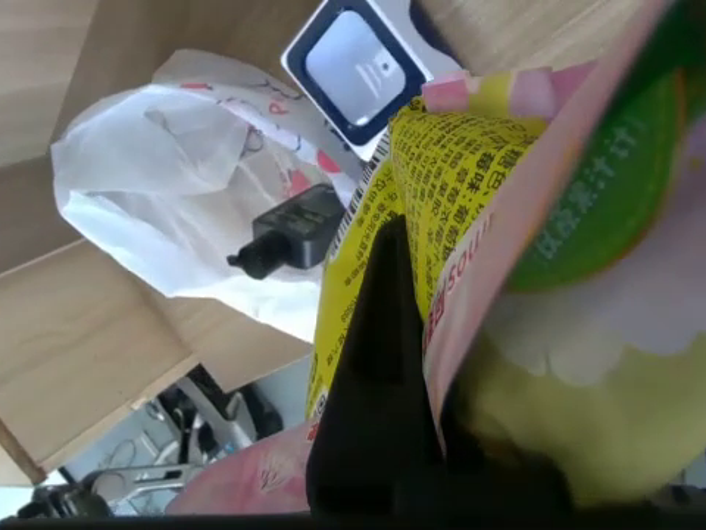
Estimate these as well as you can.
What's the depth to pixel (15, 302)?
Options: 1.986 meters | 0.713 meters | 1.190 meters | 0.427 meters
0.713 meters
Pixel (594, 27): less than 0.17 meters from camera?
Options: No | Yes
No
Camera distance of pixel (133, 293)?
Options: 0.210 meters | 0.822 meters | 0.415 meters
0.822 meters
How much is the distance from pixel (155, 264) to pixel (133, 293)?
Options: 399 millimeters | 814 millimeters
399 millimeters
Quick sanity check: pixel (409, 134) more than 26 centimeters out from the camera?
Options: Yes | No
No
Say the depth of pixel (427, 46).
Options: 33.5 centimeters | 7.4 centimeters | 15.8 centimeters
33.5 centimeters
